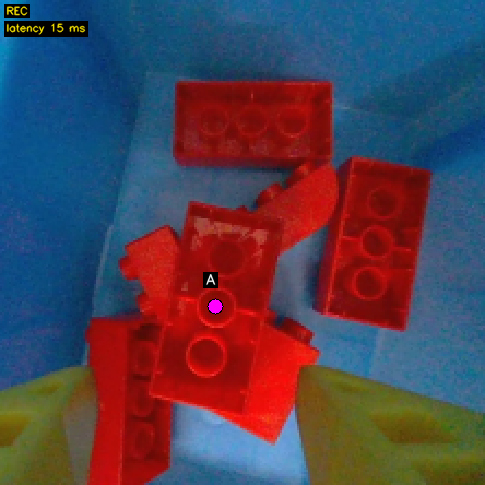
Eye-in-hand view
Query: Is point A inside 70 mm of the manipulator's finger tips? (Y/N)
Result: Y
